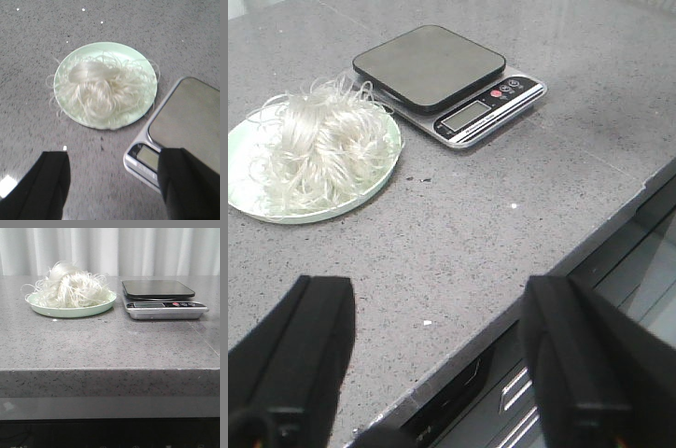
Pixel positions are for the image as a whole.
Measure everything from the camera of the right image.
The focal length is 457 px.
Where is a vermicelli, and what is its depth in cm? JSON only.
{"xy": [322, 144], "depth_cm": 38.7}
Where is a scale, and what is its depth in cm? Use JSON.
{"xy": [443, 83], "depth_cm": 49.4}
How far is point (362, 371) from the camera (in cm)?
31.5
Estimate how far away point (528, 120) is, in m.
0.501
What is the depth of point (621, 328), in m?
0.085
